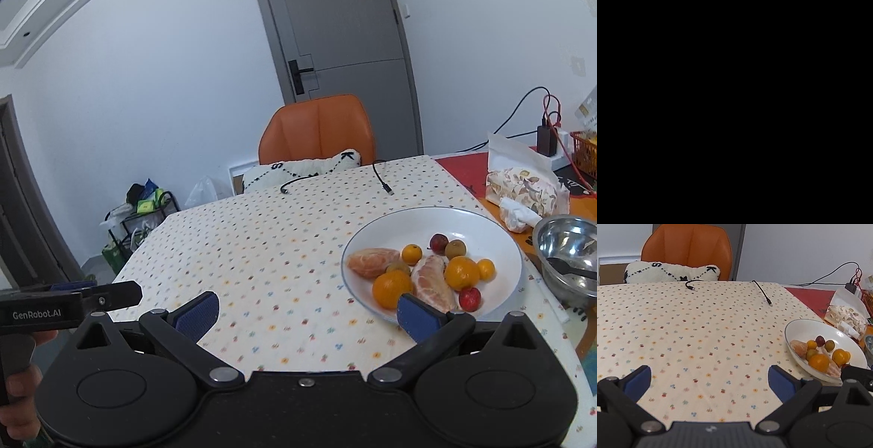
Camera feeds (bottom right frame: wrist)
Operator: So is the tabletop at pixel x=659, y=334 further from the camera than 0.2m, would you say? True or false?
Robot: true
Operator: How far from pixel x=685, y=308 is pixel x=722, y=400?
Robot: 0.276m
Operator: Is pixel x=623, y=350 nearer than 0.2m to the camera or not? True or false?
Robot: false
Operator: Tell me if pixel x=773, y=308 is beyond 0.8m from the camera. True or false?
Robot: false
